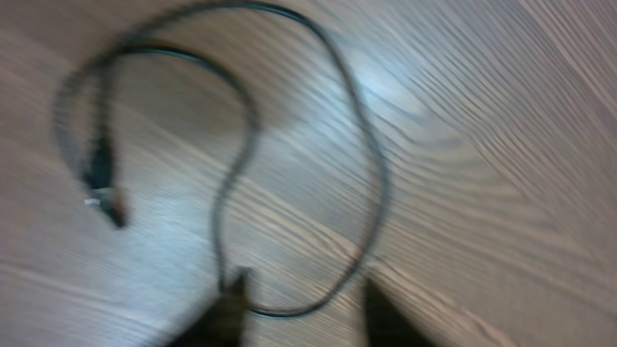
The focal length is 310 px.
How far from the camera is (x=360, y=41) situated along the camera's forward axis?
0.683ft

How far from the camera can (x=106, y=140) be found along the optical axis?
0.215 metres

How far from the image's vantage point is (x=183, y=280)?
0.269 meters

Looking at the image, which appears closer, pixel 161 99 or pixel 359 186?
pixel 161 99

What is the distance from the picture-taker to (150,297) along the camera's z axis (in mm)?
272

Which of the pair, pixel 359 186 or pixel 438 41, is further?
pixel 359 186

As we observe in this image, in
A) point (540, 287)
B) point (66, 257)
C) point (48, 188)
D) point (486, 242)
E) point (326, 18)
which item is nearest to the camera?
point (326, 18)

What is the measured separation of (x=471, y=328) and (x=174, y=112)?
361 millimetres

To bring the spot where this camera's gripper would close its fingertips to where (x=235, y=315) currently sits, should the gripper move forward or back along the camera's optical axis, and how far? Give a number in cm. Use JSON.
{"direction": "back", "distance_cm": 2.7}

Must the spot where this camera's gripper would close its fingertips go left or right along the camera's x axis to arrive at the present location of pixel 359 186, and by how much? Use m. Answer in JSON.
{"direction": "right", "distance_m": 0.041}

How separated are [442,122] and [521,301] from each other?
230mm

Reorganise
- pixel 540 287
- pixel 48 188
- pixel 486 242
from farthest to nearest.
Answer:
pixel 540 287 → pixel 486 242 → pixel 48 188

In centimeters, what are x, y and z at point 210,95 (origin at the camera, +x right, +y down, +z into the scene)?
(-6.7, -5.3, 21.1)

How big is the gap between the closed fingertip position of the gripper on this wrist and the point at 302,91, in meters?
0.152

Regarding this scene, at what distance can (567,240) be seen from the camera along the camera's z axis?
300 mm

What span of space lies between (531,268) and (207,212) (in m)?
0.316

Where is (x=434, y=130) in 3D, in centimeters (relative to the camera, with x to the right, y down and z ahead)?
(9.6, -3.4, 23.9)

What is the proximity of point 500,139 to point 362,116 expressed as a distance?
0.117 m

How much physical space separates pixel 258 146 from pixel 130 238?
128 millimetres

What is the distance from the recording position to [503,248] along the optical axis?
0.969 ft

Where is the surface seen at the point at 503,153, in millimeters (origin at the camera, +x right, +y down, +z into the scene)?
(159, -17, 254)

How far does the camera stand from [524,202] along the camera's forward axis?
0.908ft

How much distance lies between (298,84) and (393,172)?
0.102 meters

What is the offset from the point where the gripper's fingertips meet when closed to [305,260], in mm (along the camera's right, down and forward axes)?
(-3, 42, 180)

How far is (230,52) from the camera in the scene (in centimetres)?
20.2

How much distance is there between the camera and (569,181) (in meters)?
0.273

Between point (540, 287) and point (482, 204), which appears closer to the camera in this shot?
point (482, 204)
